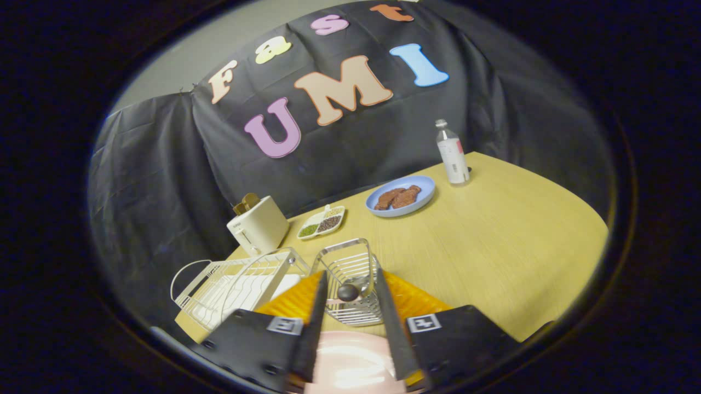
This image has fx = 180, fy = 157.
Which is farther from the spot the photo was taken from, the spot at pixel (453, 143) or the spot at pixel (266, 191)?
the spot at pixel (266, 191)
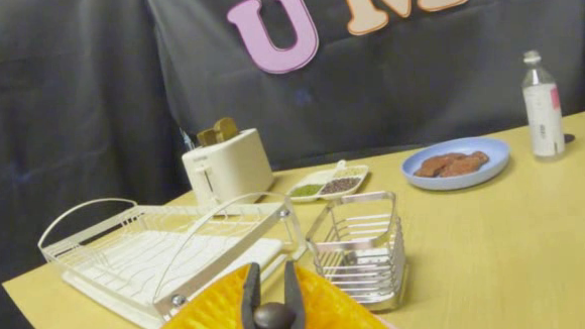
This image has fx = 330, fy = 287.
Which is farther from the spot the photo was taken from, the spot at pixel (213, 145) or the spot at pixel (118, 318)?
the spot at pixel (213, 145)
